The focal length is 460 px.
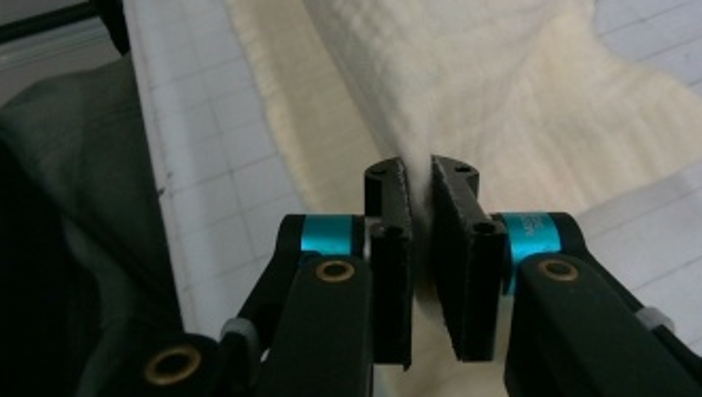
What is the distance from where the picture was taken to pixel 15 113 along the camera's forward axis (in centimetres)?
30.7

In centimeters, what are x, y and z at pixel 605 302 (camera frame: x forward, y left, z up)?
(6.0, -3.4, -1.4)

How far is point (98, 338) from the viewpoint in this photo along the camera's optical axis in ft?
0.812

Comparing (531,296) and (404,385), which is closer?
(531,296)

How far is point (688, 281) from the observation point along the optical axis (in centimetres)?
13.9

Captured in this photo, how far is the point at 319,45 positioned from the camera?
0.666 ft

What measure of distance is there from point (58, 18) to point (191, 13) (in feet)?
4.168

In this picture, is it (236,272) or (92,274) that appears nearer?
(236,272)

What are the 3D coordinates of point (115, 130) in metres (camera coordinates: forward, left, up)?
(0.293, 0.147, 0.043)

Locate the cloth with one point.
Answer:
(471, 30)

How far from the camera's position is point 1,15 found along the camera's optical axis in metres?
1.254

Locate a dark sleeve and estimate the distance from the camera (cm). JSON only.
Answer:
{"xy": [15, 277], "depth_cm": 23.0}

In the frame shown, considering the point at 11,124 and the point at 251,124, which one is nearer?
the point at 251,124

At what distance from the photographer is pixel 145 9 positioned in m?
0.235

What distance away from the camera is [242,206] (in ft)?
0.556

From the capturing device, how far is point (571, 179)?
0.518ft

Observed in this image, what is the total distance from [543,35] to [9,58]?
140.2 centimetres

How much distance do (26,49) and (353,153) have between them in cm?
136.3

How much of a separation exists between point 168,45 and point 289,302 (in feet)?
0.639
